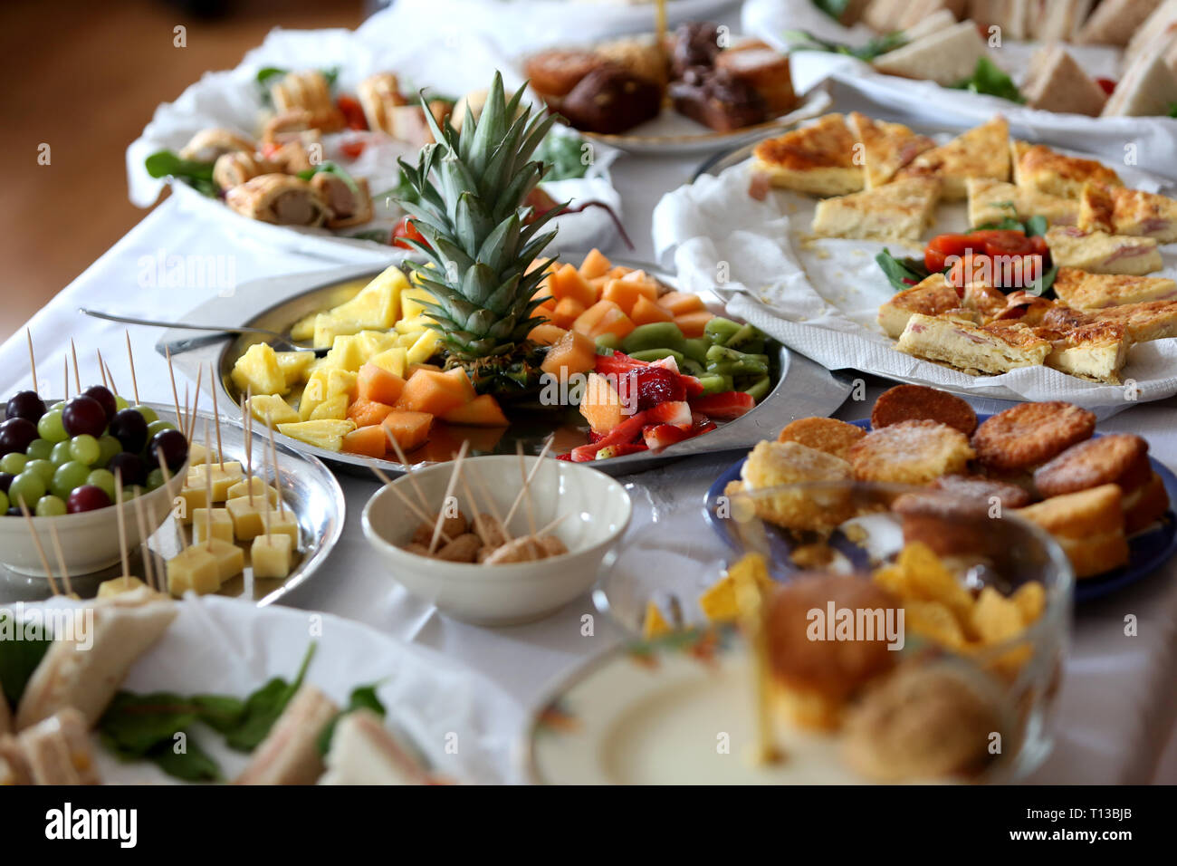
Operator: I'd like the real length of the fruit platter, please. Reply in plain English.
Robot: Roughly 42.2 centimetres at its longest.
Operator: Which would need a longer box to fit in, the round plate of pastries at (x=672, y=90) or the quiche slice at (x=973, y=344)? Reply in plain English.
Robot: That would be the round plate of pastries.
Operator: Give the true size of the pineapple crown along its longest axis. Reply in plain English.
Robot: I'd put the pineapple crown at 17.1 centimetres.
